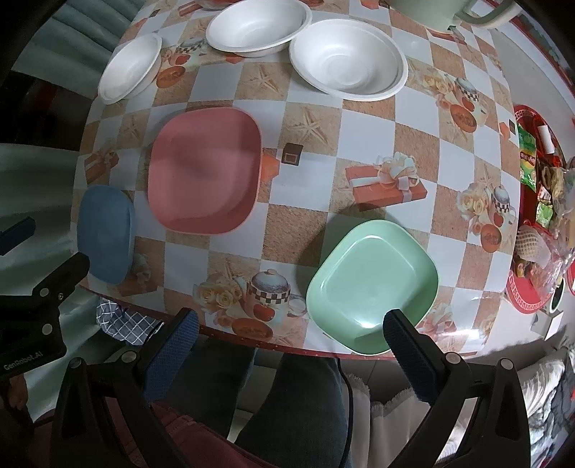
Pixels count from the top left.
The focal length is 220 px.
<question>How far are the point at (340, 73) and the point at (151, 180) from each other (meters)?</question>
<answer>0.301 meters</answer>
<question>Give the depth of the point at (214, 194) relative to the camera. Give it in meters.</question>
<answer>0.266 meters</answer>
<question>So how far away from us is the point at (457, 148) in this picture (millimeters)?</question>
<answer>227 millimeters</answer>
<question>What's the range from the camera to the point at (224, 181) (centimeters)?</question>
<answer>26.3 centimeters</answer>
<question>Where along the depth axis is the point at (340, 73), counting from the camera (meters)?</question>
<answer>0.230 meters</answer>
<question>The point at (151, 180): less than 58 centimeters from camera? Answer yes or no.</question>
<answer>yes</answer>
